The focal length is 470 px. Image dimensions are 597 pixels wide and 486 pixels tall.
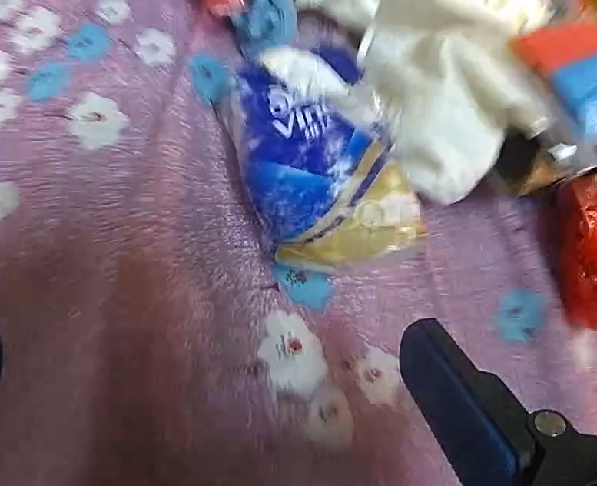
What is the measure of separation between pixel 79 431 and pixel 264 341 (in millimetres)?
65

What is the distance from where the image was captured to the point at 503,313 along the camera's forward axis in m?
0.184

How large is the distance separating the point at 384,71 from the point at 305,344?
106mm

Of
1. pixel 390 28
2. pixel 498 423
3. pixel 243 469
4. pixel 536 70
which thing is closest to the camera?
pixel 498 423

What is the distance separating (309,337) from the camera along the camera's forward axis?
0.157 m

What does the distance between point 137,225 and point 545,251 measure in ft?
0.593

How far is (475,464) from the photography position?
0.267 feet

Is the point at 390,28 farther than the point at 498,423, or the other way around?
the point at 390,28

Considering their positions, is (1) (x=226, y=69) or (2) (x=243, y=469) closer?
(2) (x=243, y=469)

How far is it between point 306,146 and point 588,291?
14.1 cm

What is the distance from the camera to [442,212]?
0.638ft

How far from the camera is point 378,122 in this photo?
158mm

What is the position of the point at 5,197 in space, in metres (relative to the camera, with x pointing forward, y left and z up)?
(0.142, 0.102, 0.014)

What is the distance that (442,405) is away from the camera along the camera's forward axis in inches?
3.84

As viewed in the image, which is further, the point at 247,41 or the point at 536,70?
the point at 247,41

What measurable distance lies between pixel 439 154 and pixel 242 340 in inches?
3.68

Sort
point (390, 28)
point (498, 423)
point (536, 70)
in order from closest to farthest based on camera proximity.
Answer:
point (498, 423) → point (536, 70) → point (390, 28)

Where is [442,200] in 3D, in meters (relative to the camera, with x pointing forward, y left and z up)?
(0.172, -0.055, 0.015)

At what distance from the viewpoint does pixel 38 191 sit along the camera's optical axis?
0.481 ft

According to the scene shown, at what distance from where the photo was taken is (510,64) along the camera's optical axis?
157 mm

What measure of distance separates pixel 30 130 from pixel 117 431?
0.379ft

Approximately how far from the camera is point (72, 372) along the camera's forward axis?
0.129 metres

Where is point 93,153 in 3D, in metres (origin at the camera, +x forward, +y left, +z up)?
(0.159, 0.075, 0.032)
